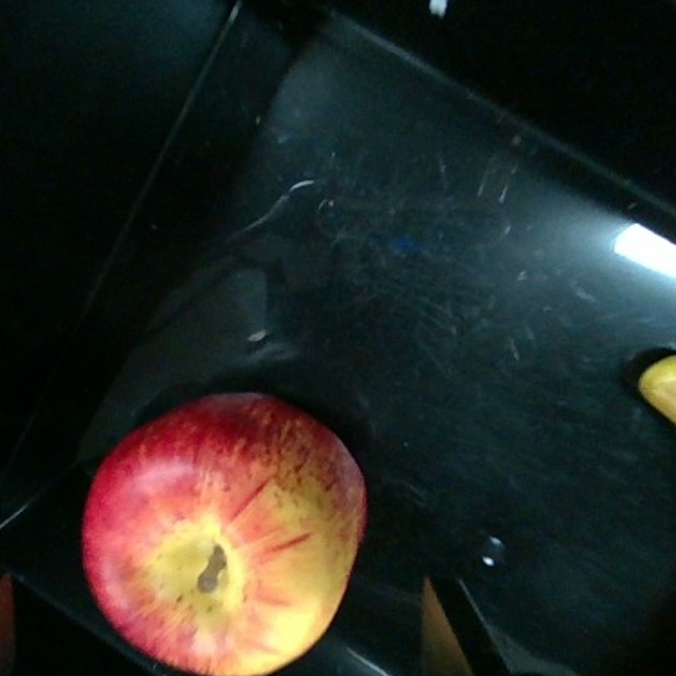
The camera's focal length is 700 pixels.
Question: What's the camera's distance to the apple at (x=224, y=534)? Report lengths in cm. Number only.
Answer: 15.8

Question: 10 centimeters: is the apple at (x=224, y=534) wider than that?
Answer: Nope

